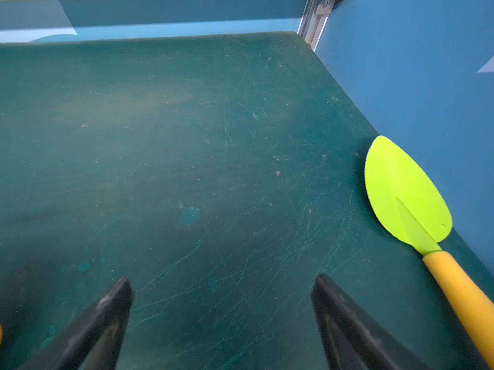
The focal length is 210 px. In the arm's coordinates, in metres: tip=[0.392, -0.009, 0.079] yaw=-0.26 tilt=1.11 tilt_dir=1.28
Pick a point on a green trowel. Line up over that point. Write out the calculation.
Green trowel: pixel (406, 192)
Going straight down, the gripper lands at: (213, 311)
Gap right in the picture ≈ 0.192 m
Gap up in the picture ≈ 0.097 m
Picture right, in the arm's axes = (cos(yaw), sin(yaw)) = (cos(-0.26), sin(-0.26)) = (0.966, -0.257)
Picture up, in the arm's axes = (-sin(yaw), cos(yaw)) = (0.257, 0.966)
Move = gap right × picture right + gap up × picture up = 0.192 × (0.966, -0.257) + 0.097 × (0.257, 0.966) = (0.210, 0.044) m
New position = tip + move = (0.392, -0.009) + (0.210, 0.044) = (0.602, 0.035) m
Length of the move = √(0.210² + 0.044²) = 0.215 m
Lined up to begin with (within 0.02 m)? 0.215 ≥ 0.02, so no
